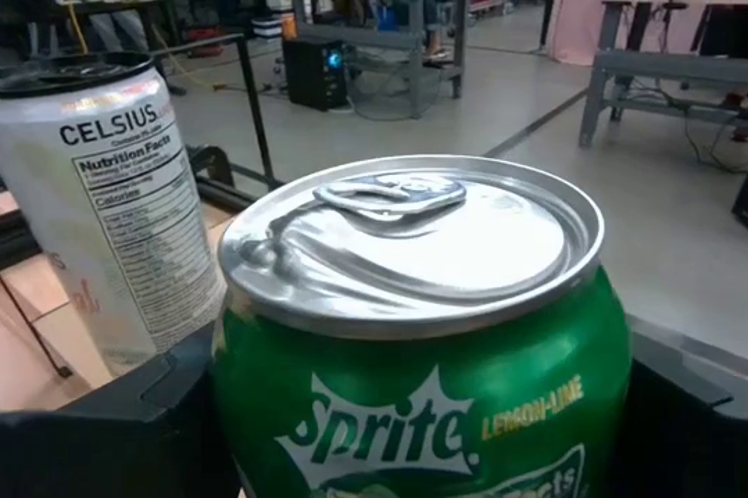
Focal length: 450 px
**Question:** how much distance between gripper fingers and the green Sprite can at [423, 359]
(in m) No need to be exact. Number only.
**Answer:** 0.06

